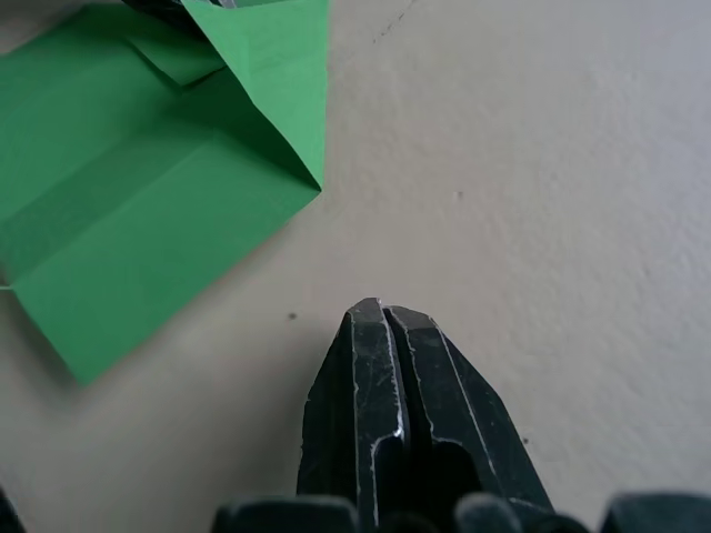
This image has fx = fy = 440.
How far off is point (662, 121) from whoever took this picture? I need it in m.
The camera is 0.130 metres from point (662, 121).
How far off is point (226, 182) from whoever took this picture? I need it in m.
Close to 0.134 metres.
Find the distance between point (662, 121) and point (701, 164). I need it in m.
It's about 0.018 metres.
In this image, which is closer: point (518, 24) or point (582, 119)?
Point (582, 119) is nearer.
